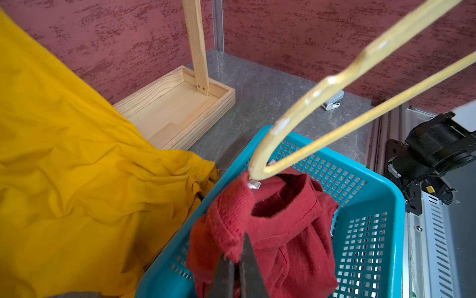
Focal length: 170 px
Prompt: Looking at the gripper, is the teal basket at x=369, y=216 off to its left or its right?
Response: right

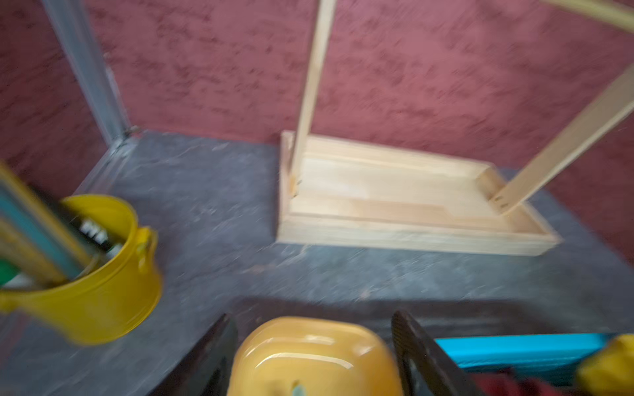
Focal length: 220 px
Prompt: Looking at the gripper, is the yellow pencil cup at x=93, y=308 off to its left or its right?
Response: left

